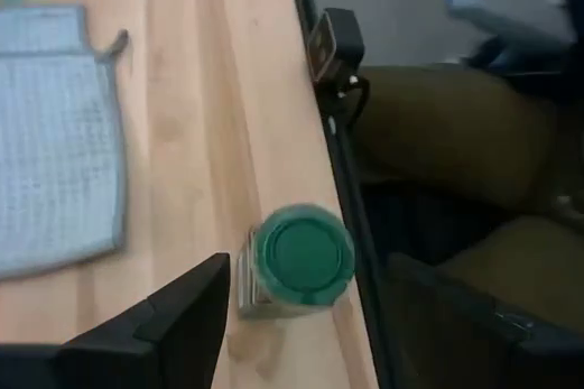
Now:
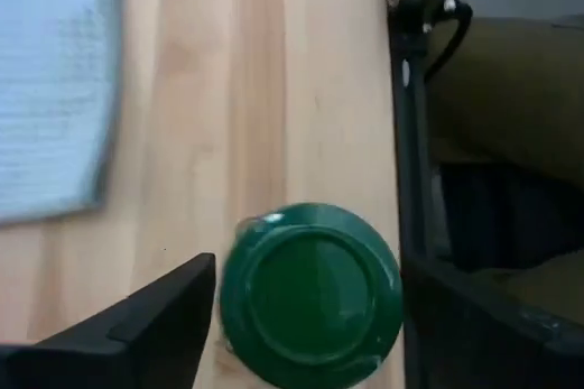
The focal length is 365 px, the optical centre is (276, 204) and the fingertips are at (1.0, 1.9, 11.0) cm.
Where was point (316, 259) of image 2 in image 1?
[303, 235]
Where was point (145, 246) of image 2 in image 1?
[160, 270]
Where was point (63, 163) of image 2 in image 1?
[88, 217]
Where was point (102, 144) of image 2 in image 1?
[120, 199]
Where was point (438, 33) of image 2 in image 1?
[350, 97]
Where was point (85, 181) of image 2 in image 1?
[111, 228]
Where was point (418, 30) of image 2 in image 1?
[336, 96]
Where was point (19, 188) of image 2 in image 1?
[56, 240]
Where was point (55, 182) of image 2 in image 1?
[84, 232]
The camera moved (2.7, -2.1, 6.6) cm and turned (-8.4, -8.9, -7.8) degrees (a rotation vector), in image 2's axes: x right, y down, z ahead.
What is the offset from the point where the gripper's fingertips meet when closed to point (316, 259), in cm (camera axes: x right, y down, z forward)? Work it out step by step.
Same point in image 1: (303, 235)
Lens distortion: small
With the camera's turn undone = (303, 235) rotated by (8.4, 8.9, 7.8) degrees = (360, 189)
Parallax in y = 189 - 259 = -70 px
Pixels from centre = 189 - 204 = -15 px
Depth = (focal length * move down - pixels from centre * move ahead) / parallax = (365 * (-2.1) - (-15) * 6.6) / (-70) = (-766.5 - (-99)) / (-70) = -667.5 / (-70) = 9.5 cm
Right of the camera = (x - centre x) * depth / focal length = (316 - 276) * 9.5 / 365 = 1.0 cm
Down from the camera = (y - centre y) * depth / focal length = (259 - 204) * 9.5 / 365 = 1.4 cm
From the fingertips = (right, down, depth) - fingertips = (1.0, 1.4, 9.5) - (1.0, 1.9, 11.0) = (0.0, -0.5, -1.5) cm
Between the fingers? yes
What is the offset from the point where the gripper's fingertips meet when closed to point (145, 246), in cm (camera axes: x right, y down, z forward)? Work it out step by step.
Same point in image 1: (160, 270)
Lens distortion: small
With the camera's turn undone = (160, 270) rotated by (8.4, 8.9, 7.8) degrees = (217, 203)
Parallax in x = 217 - 145 = 72 px
Pixels from centre = 217 - 276 = -59 px
Depth = (focal length * move right - pixels from centre * move ahead) / parallax = (365 * 2.7 - (-59) * 6.6) / 72 = (985.5 - (-389.4)) / 72 = 1374.9 / 72 = 19.1 cm
Right of the camera = (x - centre x) * depth / focal length = (145 - 276) * 19.1 / 365 = -6.9 cm
Down from the camera = (y - centre y) * depth / focal length = (246 - 204) * 19.1 / 365 = 2.2 cm
From the fingertips = (right, down, depth) - fingertips = (-6.9, 2.2, 19.1) - (1.0, 1.9, 11.0) = (-7.9, 0.3, 8.1) cm
Between the fingers? no
